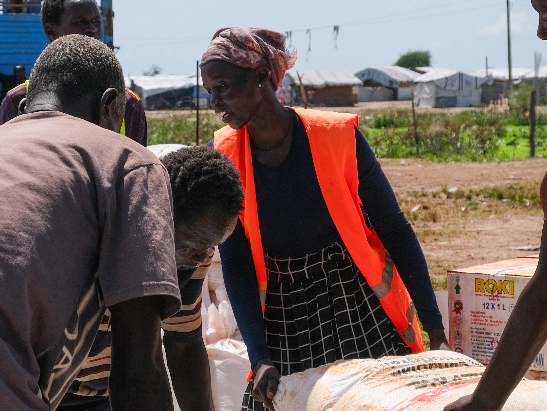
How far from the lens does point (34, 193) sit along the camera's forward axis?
1493 mm

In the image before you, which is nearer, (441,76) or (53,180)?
(53,180)

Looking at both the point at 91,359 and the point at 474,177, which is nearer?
the point at 91,359

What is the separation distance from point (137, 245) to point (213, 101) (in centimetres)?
127

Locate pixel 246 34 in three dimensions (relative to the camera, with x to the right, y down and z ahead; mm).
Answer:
(-75, -475, 2780)

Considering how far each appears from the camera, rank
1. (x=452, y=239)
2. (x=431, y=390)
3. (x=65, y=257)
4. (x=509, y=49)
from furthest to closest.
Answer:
(x=509, y=49) → (x=452, y=239) → (x=431, y=390) → (x=65, y=257)

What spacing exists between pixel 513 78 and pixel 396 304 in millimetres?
55228

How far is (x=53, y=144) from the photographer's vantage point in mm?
1572

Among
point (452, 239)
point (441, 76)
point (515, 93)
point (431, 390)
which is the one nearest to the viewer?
point (431, 390)

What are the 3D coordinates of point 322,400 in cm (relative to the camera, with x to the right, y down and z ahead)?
(11, 46, 238)

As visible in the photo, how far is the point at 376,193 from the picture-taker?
9.07ft

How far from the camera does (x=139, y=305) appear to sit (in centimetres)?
155

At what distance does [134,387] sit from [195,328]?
0.87 m

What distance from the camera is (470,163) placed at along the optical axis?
689 inches

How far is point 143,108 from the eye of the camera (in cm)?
401

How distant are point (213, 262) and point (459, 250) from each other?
4835mm

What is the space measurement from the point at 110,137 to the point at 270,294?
3.99 feet

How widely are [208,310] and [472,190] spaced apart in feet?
29.9

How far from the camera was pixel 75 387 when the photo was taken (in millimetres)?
2500

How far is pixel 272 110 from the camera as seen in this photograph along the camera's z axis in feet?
9.07

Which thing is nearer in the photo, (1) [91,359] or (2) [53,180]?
(2) [53,180]

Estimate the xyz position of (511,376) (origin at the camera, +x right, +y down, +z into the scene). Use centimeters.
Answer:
(42, 30, 182)

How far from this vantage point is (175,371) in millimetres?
2485
